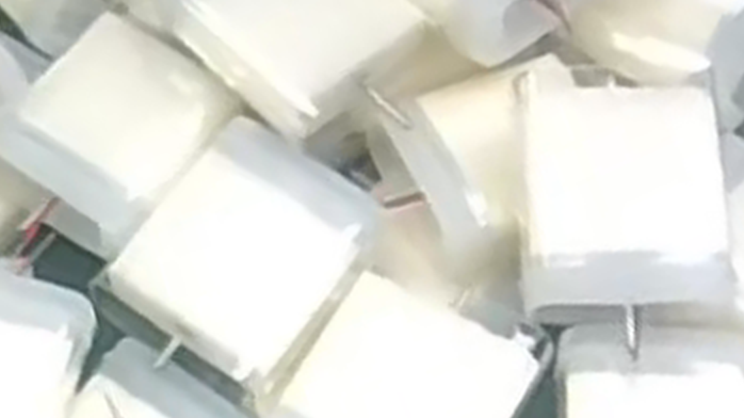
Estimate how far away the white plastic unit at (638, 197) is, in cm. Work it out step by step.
Edges: (632, 86), (632, 357)
Actual span ≈ 5.5 cm
Span in the image = 357 - 86 = 271 px
Focal length ≈ 1480 px
Distance from the camera = focal length * actual span / span in the image = 1480 * 5.5 / 271 = 30.0 cm
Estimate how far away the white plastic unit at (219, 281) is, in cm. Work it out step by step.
Edges: (279, 136), (140, 338)
Actual span ≈ 5.1 cm
Span in the image = sqrt((279 - 140)^2 + (338 - 136)^2) = 245 px
Distance from the camera = focal length * actual span / span in the image = 1480 * 5.1 / 245 = 30.8 cm
